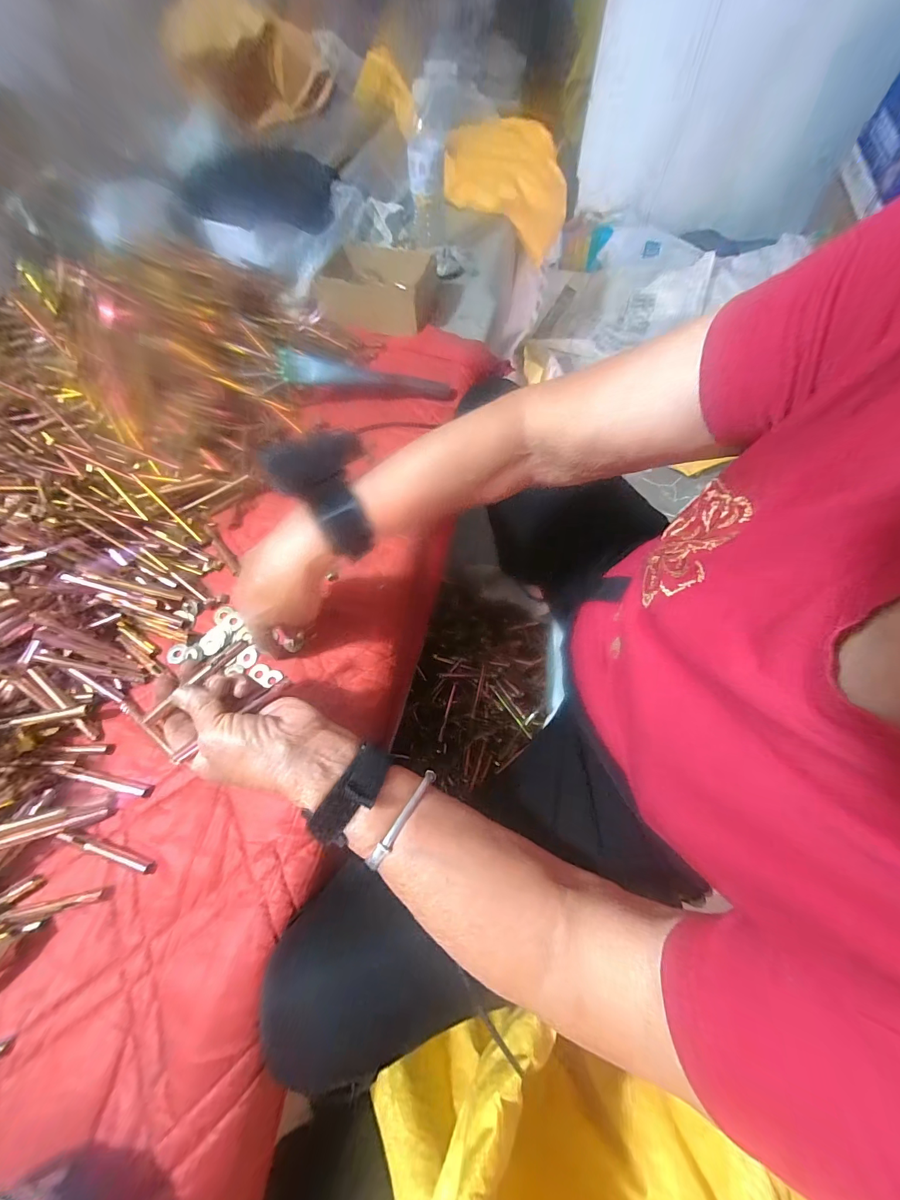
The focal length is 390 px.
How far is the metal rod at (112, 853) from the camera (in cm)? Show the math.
Opposite edges: (59, 832), (154, 870)
True size ≈ 8.5 cm
Size in the image = √((154 − 59)² + (870 − 832)²) = 102 px
Distance = focal length × true size ÷ size in the image = 390 × 8.5 ÷ 102 = 32.5 cm
